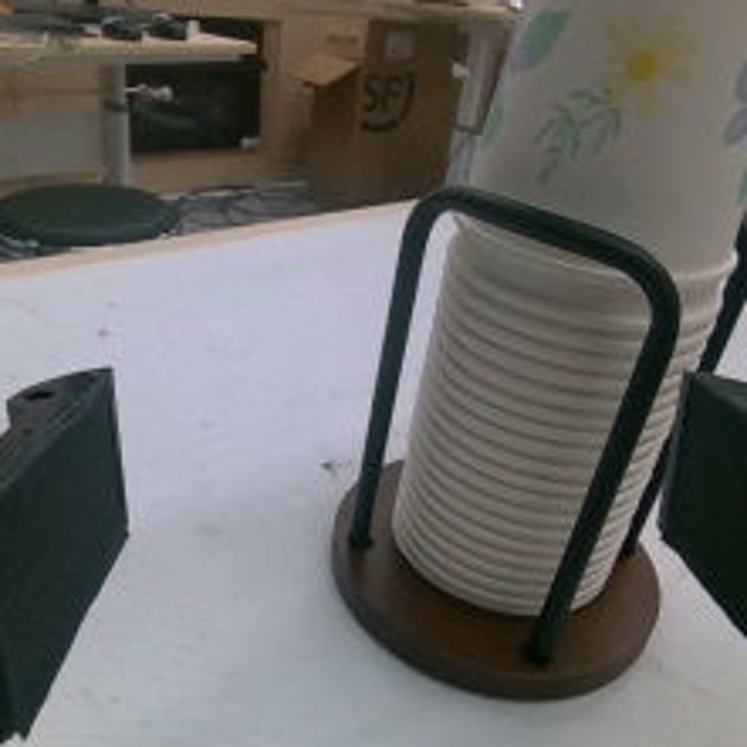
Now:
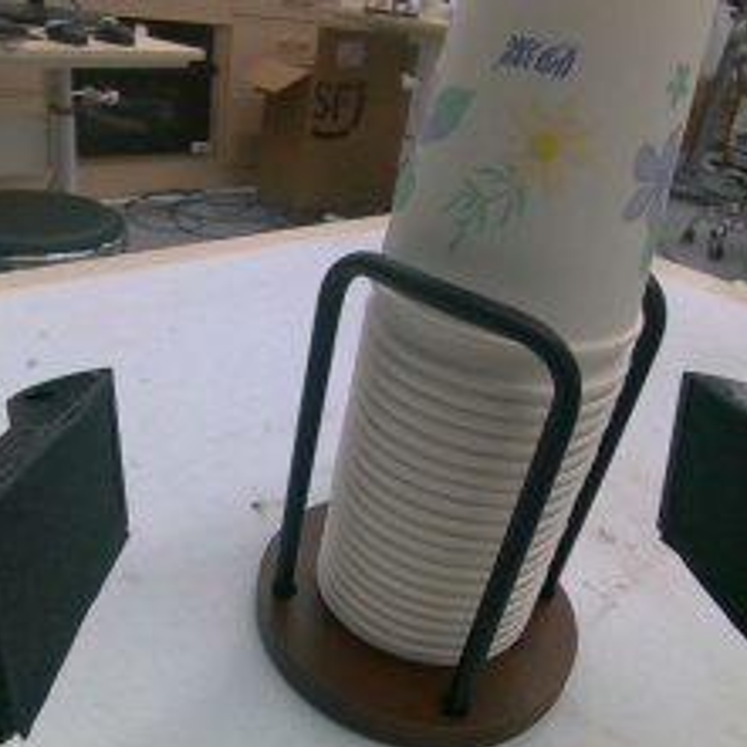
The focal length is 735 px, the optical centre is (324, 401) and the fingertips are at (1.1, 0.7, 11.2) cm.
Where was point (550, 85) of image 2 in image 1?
[648, 3]
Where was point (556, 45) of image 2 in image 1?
out of view
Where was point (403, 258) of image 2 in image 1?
[492, 189]
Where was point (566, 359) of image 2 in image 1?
[666, 285]
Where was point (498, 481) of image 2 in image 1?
[587, 420]
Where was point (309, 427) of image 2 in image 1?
[389, 375]
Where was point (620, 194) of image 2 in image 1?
[721, 114]
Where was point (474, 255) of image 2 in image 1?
[567, 182]
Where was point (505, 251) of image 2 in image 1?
[600, 177]
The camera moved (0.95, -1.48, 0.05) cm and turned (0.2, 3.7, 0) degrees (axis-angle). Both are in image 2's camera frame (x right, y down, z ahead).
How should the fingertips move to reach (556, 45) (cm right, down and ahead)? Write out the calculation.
Same point in image 1: out of view, so can't triangulate
Depth by eye ≈ 14.2 cm
Right of the camera = (x - centre x) * depth / focal length = (556 - 324) * 14.2 / 735 = 4.5 cm
Down from the camera = (y - centre y) * depth / focal length = (45 - 401) * 14.2 / 735 = -6.9 cm
From the fingertips = (right, down, depth) - fingertips = (4.5, -6.9, 14.2) - (1.1, 0.7, 11.2) = (3.4, -7.6, 3.0) cm
Between the fingers? no
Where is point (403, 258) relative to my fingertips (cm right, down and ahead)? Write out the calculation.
Same point in image 1: (492, 189)
Lens distortion: small
With the camera's turn undone = (492, 189) rotated by (-0.2, -3.7, 0) degrees = (443, 194)
Shift in y = 194 - 258 = -64 px
Pixels from centre = 194 - 401 = -207 px
Depth = (focal length * move down - pixels from centre * move ahead) / shift = (735 * (-1.48) - (-207) * 0.05) / (-64) = (-1087.8 - (-10.35)) / (-64) = -1077.45 / (-64) = 16.8 cm
Right of the camera = (x - centre x) * depth / focal length = (403 - 324) * 16.8 / 735 = 1.8 cm
Down from the camera = (y - centre y) * depth / focal length = (258 - 401) * 16.8 / 735 = -3.3 cm
From the fingertips = (right, down, depth) - fingertips = (1.8, -3.3, 16.8) - (1.1, 0.7, 11.2) = (0.7, -4.0, 5.6) cm
Between the fingers? no
